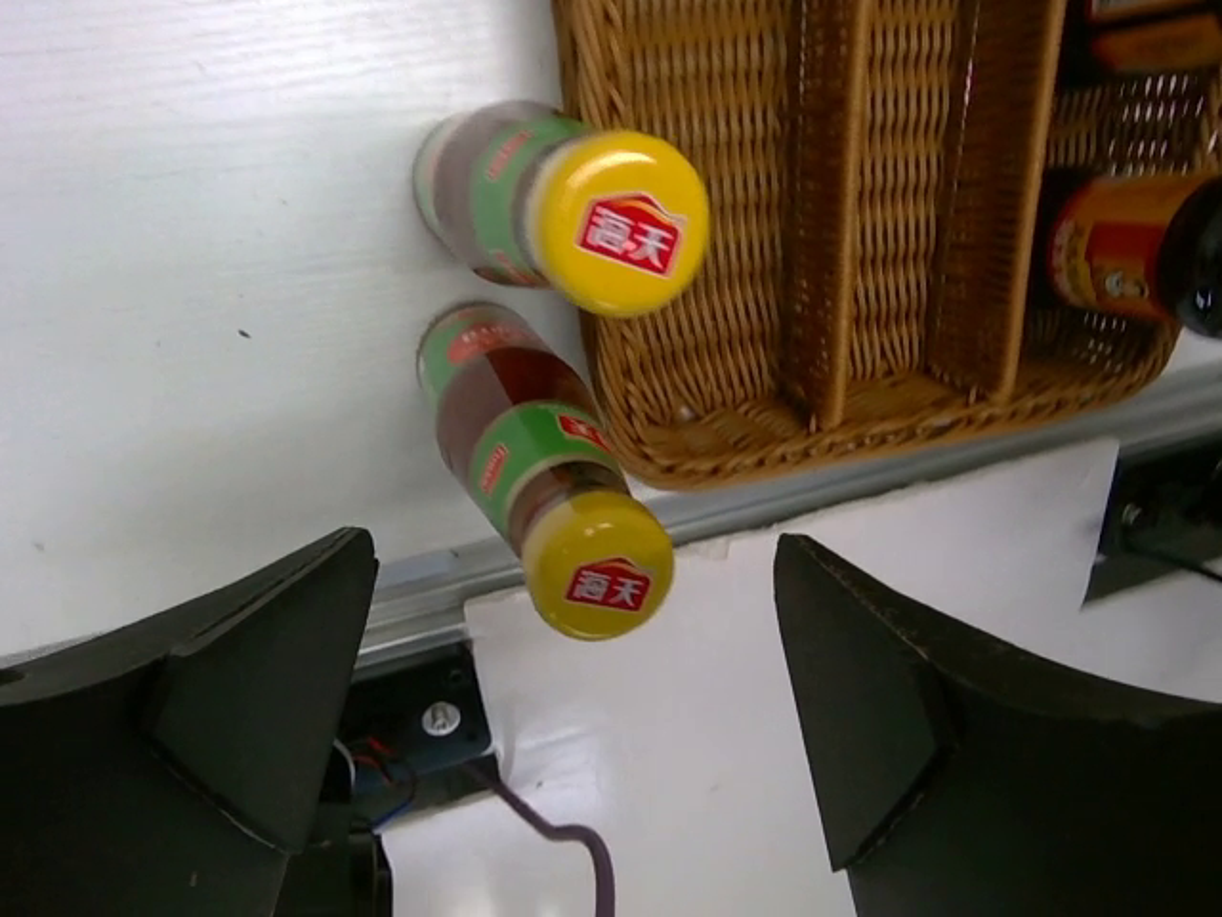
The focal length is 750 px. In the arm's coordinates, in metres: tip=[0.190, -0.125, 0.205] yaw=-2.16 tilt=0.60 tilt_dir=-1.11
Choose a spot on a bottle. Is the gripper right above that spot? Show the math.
Bottle: at (520, 428)
Going straight down, the gripper lands at: (548, 517)
Error right in the image ≈ 0.004 m
Error up in the image ≈ 0.007 m
Image right, in the arm's axes = (cos(yaw), sin(yaw)) = (cos(-2.16), sin(-2.16)) = (-0.556, -0.831)
Image up, in the arm's axes = (-sin(yaw), cos(yaw)) = (0.831, -0.556)
Move = error right × image right + error up × image up = 0.004 × (-0.556, -0.831) + 0.007 × (0.831, -0.556) = (0.004, -0.007) m
Target = tip + move = (0.190, -0.125) + (0.004, -0.007) = (0.194, -0.132) m
Length of the move = √(0.004² + (-0.007)²) = 0.008 m
Lined up (within 0.02 m)? 0.008 < 0.02, so yes
